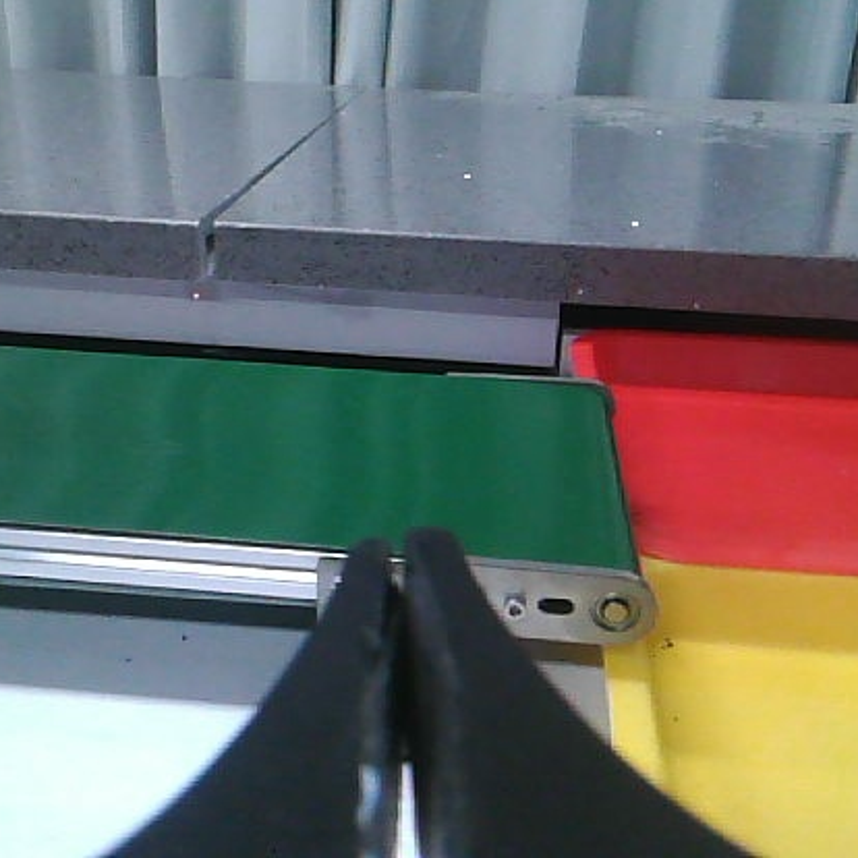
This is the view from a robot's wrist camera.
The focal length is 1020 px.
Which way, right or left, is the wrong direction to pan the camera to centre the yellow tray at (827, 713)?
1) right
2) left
2) left
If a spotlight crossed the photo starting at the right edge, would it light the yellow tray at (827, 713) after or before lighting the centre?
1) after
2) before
2) before
